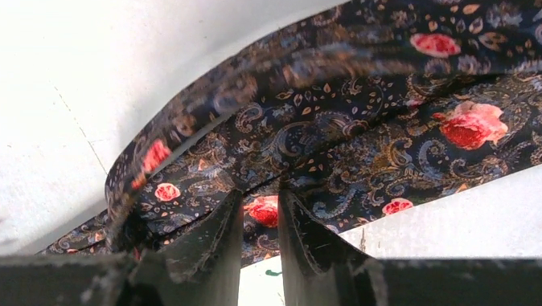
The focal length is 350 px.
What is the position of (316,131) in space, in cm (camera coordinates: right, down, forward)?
(1.7, -0.8, 12.9)

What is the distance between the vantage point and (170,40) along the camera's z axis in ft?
0.437

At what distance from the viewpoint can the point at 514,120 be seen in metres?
0.114

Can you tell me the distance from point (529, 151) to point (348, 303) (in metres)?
0.107

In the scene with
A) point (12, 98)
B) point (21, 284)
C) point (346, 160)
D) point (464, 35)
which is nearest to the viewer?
point (21, 284)

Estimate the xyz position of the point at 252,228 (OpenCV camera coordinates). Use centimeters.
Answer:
(-0.9, 3.5, 16.0)

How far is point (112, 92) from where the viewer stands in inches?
5.92

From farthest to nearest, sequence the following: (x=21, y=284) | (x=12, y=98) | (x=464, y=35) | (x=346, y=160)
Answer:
(x=12, y=98) > (x=346, y=160) > (x=464, y=35) > (x=21, y=284)

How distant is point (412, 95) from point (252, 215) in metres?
0.084

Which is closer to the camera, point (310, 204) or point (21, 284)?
point (21, 284)

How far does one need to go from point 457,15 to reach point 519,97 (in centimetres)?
3.3

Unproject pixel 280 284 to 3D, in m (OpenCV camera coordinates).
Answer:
(0.004, 0.067, 0.176)

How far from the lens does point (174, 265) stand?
0.072 m

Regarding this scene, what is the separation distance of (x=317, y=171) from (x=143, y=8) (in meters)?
0.092

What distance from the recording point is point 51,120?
166mm

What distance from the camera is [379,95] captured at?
117 millimetres

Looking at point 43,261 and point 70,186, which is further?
point 70,186

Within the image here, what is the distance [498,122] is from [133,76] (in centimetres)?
13.8

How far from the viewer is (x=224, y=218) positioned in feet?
0.361

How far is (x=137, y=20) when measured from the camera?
0.133 m

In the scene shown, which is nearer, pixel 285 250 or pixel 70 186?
pixel 285 250

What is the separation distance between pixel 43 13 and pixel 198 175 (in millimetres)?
94

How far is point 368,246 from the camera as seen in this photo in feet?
0.501
